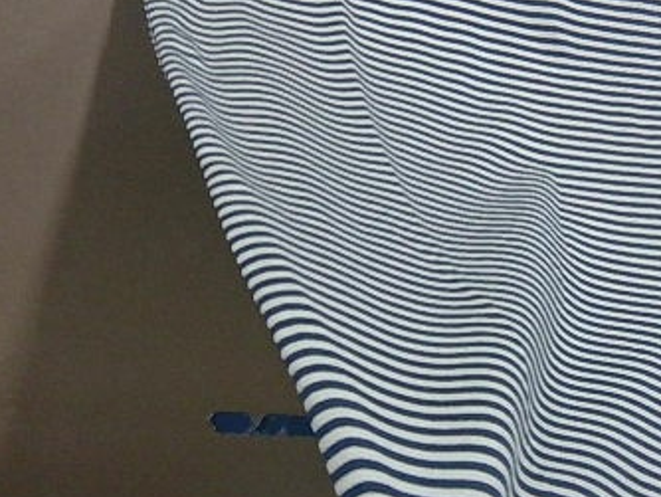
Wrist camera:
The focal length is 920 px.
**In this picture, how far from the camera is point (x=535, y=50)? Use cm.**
Around 45 centimeters.

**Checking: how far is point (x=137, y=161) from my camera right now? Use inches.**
I'd estimate 17 inches.

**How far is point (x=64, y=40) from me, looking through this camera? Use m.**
The camera is 0.42 meters from point (x=64, y=40).

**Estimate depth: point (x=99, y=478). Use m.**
The depth is 0.41 meters.

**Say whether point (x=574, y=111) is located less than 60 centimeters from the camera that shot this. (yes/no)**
Yes

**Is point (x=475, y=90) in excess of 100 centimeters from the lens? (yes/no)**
No

